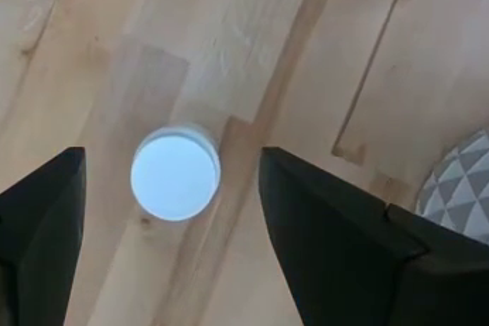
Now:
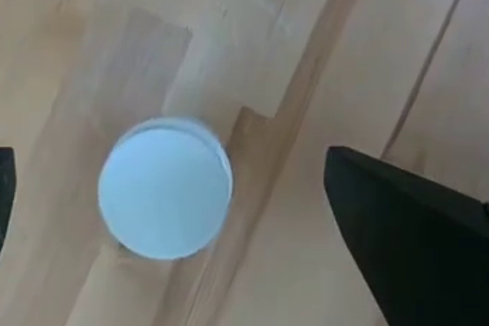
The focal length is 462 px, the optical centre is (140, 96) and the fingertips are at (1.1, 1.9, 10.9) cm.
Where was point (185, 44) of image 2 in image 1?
[185, 71]
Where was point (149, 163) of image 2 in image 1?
[165, 160]
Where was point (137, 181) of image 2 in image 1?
[158, 172]
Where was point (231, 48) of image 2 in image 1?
[219, 73]
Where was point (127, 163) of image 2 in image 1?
[151, 161]
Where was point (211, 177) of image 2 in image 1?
[205, 169]
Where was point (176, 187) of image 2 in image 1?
[183, 175]
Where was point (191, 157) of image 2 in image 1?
[191, 156]
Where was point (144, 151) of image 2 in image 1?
[161, 153]
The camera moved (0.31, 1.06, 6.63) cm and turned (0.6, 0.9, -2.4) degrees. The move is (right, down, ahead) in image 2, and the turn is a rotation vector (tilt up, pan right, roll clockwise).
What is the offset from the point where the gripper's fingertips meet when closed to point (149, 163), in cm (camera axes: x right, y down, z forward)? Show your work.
In image 1: (165, 160)
Lens distortion: small
Without the rotation = (165, 160) rotated by (-0.6, -0.9, 2.4) degrees = (155, 166)
Shift in x = 155 - 149 = 6 px, too small to triangulate
Estimated depth ≈ 12.1 cm
Right of the camera = (x - centre x) * depth / focal length = (149 - 140) * 12.1 / 462 = 0.2 cm
Down from the camera = (y - centre y) * depth / focal length = (163 - 96) * 12.1 / 462 = 1.8 cm
Offset = (right, down, depth) - fingertips = (0.2, 1.8, 12.1) - (1.1, 1.9, 10.9) = (-0.9, -0.1, 1.2) cm
Between the fingers? maybe
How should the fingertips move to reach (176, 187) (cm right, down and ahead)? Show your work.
In image 1: (183, 175)
Lens distortion: small
Without the rotation = (183, 175) rotated by (-0.6, -0.9, 2.4) degrees = (172, 181)
Shift in y = 181 - 187 = -6 px, too small to triangulate
Estimated depth ≈ 12.0 cm
Right of the camera = (x - centre x) * depth / focal length = (176 - 140) * 12.0 / 462 = 0.9 cm
Down from the camera = (y - centre y) * depth / focal length = (187 - 96) * 12.0 / 462 = 2.4 cm
Offset = (right, down, depth) - fingertips = (0.9, 2.4, 12.0) - (1.1, 1.9, 10.9) = (-0.2, 0.5, 1.1) cm
Between the fingers? maybe
